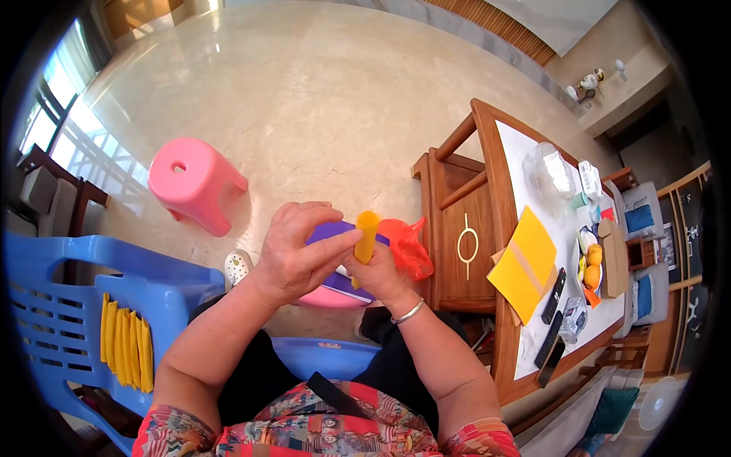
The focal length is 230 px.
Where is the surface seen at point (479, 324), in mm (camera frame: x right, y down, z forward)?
(436, 340, 748)

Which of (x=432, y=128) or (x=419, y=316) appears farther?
(x=432, y=128)

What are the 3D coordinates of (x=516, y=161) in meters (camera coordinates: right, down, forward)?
(0.450, -0.212, 0.558)

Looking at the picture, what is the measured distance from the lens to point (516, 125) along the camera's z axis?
604 mm

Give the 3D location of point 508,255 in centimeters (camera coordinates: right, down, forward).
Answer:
(31.8, 5.0, 44.2)

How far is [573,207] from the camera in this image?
487mm

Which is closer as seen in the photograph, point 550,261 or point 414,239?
point 550,261

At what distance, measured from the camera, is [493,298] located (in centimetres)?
49.8

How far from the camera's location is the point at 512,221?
487 millimetres

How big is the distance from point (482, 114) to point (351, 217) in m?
0.649

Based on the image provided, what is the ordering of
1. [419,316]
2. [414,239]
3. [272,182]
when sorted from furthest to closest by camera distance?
[272,182] > [414,239] > [419,316]

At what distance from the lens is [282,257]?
0.247 m

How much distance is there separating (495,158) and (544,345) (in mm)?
524

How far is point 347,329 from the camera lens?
2.771 ft

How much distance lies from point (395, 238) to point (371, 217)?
538 mm

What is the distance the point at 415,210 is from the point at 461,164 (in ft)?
0.950

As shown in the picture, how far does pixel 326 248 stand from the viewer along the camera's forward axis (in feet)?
0.841

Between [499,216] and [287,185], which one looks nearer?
[499,216]

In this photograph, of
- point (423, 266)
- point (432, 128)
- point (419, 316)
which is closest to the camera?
point (419, 316)

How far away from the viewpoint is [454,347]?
32.7cm

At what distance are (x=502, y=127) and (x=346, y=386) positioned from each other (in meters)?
0.787

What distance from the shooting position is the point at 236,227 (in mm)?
890

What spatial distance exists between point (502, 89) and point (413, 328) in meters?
1.998
